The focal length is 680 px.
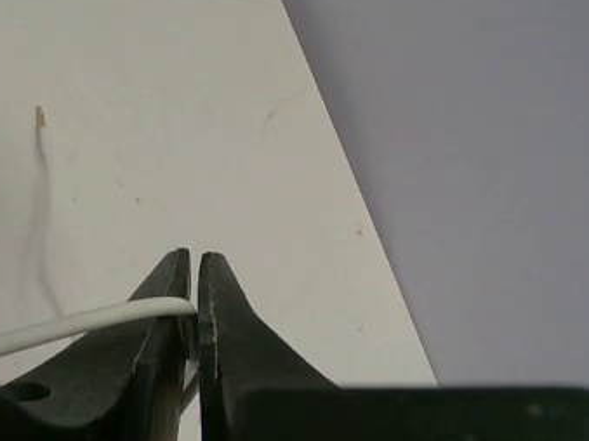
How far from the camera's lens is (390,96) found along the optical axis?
0.557m

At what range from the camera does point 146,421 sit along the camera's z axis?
0.079m

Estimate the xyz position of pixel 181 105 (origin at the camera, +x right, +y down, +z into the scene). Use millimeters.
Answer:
(-79, -81, 468)

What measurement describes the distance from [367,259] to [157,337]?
508 millimetres

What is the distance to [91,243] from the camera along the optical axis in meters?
0.404

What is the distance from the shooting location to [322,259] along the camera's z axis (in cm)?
55.6

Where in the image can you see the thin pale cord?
(16, 342)

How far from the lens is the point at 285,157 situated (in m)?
0.539

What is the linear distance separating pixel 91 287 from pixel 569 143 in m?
0.339

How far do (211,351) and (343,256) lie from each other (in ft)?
1.597

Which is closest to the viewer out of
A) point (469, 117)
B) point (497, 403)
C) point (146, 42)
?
point (497, 403)

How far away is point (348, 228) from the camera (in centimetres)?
58.5

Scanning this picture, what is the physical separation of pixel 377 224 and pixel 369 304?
0.246 feet

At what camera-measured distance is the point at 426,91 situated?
537 mm

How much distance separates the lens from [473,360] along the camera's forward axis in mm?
628

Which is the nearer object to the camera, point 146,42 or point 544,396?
point 544,396

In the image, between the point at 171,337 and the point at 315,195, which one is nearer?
the point at 171,337

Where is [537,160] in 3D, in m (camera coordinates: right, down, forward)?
(0.175, -0.044, 0.512)
